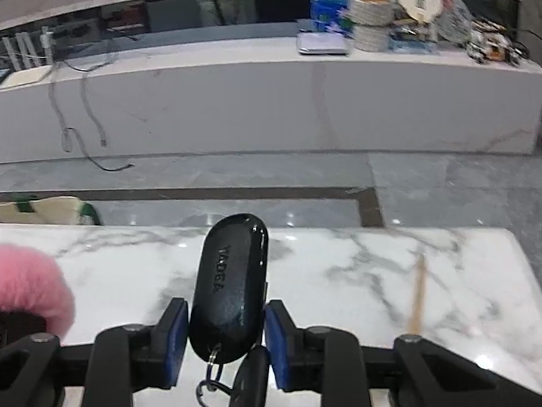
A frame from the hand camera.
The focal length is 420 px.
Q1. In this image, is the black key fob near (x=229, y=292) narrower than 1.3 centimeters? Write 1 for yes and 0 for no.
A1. 0

